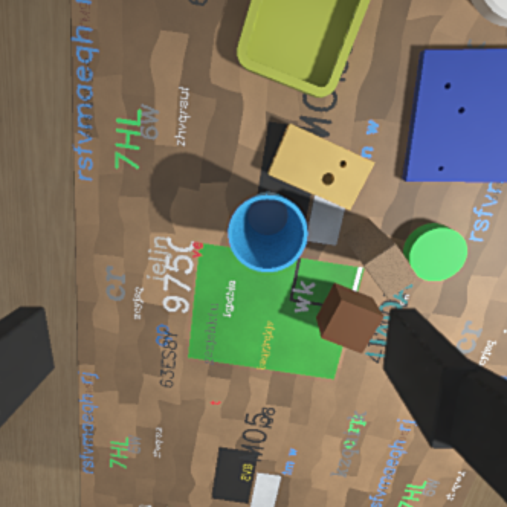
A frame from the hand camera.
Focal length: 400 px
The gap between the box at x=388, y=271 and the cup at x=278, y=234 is 46 millimeters.
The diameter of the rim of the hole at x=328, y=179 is 12 millimeters.
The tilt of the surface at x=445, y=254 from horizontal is 0 deg.
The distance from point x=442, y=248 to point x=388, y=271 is 102 millimeters.
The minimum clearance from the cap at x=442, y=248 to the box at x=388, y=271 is 16 millimeters.
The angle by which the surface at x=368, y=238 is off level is 90 deg.
